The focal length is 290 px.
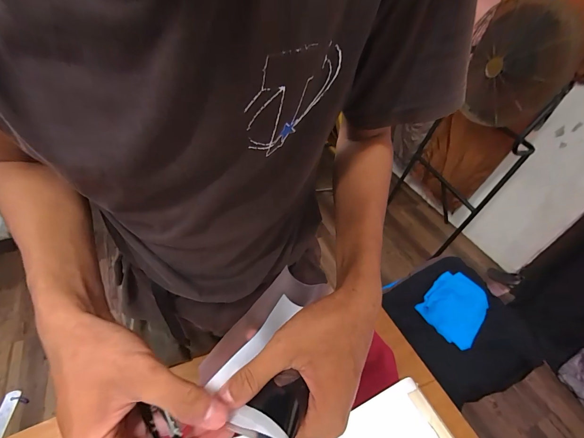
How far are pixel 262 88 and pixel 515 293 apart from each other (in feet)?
6.822

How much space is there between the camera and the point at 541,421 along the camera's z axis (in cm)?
126.7

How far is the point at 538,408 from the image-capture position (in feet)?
4.274

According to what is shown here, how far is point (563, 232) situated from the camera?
1434mm

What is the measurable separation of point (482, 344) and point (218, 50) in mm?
1047

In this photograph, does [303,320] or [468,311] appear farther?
[468,311]

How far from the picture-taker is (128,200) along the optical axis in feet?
0.870

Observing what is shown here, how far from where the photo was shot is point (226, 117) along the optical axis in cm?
21.7

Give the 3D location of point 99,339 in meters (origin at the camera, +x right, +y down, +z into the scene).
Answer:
(-0.131, 0.082, 0.196)

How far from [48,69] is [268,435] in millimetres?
272

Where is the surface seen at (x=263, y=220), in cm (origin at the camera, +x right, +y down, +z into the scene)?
(-3.2, 0.1, 32.2)

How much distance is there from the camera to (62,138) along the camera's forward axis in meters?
0.215

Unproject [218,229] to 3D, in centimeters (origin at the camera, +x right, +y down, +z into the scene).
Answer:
(-7.9, 1.1, 31.0)

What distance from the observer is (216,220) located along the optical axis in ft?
0.988

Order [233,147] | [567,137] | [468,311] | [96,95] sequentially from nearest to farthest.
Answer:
[96,95]
[233,147]
[468,311]
[567,137]

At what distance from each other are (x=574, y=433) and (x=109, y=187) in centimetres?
196.4

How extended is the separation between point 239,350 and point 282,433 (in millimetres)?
72

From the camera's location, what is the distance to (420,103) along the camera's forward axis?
29.4 centimetres

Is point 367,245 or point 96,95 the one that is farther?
point 367,245

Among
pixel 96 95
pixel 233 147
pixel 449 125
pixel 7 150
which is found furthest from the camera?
pixel 449 125

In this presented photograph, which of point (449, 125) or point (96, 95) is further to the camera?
point (449, 125)

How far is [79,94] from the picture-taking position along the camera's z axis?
0.198 metres

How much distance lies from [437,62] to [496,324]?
0.970 m
